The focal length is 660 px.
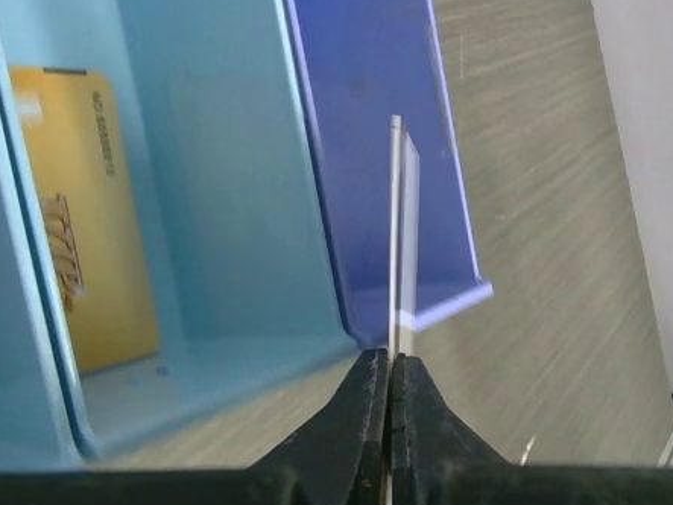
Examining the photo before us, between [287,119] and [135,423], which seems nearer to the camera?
[135,423]

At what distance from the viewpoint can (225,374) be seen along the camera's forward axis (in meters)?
0.166

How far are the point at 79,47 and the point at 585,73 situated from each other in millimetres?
430

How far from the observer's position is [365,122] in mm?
250

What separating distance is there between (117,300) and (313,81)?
0.116 metres

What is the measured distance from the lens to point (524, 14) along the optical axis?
0.446 meters

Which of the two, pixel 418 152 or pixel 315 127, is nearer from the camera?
pixel 315 127

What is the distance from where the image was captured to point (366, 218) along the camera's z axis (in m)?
0.255

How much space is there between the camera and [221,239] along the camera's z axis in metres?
0.203

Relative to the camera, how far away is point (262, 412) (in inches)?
9.74

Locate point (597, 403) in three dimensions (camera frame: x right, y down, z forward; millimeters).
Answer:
(199, 115, 477)

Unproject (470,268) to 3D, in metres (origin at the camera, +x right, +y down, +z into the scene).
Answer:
(0.048, 0.006, 0.231)

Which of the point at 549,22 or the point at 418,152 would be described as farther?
the point at 549,22

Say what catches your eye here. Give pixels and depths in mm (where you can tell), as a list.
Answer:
- gold card [81, 239]: 196 mm
- grey card [398, 239]

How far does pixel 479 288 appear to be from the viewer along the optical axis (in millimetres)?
222

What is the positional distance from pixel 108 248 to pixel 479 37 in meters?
0.281

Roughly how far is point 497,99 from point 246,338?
269 millimetres

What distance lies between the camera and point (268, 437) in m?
0.249
